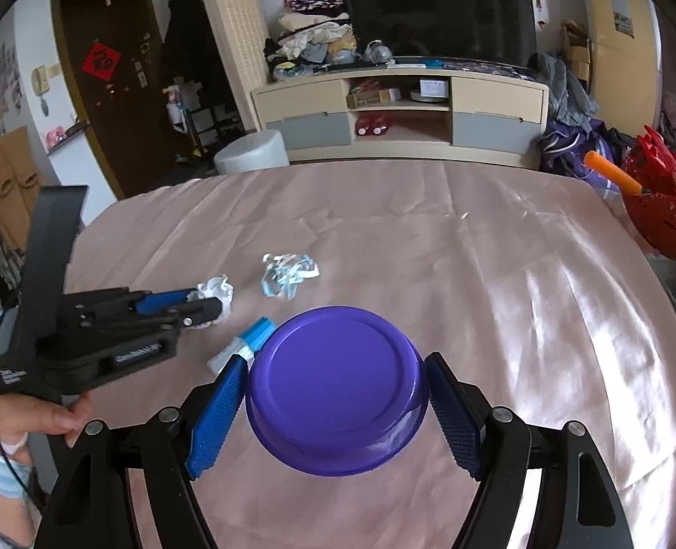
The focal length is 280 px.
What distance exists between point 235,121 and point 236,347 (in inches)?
77.93

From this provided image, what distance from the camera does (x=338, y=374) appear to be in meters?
0.098

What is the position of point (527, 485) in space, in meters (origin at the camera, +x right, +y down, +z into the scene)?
(0.106, 0.115, 0.097)

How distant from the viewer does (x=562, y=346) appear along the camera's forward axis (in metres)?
0.151

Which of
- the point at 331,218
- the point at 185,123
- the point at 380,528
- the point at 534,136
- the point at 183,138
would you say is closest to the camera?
the point at 380,528

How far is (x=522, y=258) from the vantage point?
0.711ft

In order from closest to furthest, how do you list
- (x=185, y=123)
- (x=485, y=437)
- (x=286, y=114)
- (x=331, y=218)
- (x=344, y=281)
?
(x=485, y=437) → (x=344, y=281) → (x=331, y=218) → (x=286, y=114) → (x=185, y=123)

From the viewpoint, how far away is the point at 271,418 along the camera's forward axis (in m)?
0.087

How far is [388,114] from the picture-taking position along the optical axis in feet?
4.458

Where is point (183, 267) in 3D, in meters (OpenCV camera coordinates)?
(-0.172, -0.009, 0.285)

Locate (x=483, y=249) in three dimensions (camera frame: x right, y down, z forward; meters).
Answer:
(0.131, -0.024, 0.233)

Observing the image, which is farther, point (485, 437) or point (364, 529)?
point (364, 529)

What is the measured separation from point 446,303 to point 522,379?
0.263 feet

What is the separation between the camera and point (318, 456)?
0.269 feet

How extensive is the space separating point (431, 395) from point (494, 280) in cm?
14.6

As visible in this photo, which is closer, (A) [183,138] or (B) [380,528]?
(B) [380,528]

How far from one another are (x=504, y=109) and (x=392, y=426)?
1.405 m

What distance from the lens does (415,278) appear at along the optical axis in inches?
8.78

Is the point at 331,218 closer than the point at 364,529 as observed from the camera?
No

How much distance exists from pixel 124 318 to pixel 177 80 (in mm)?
2290

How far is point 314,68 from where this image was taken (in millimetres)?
1255

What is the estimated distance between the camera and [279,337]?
0.110 m

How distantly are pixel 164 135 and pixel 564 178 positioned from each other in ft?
8.523
